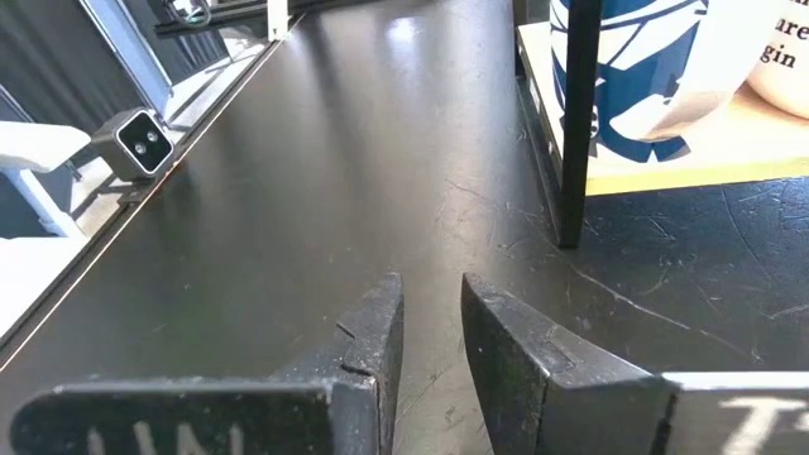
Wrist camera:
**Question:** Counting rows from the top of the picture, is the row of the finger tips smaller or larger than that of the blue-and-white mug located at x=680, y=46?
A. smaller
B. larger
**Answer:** B

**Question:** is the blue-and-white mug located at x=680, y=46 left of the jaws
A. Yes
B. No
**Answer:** B

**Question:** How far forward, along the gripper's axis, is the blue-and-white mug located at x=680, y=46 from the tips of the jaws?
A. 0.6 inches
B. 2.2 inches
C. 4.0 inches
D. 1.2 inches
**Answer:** B

